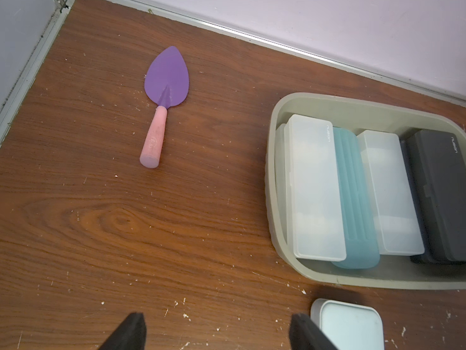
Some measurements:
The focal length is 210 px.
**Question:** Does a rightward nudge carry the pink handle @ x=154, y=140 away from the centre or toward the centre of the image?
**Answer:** Toward the centre

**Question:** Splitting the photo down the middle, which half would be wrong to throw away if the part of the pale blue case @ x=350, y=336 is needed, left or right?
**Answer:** Right

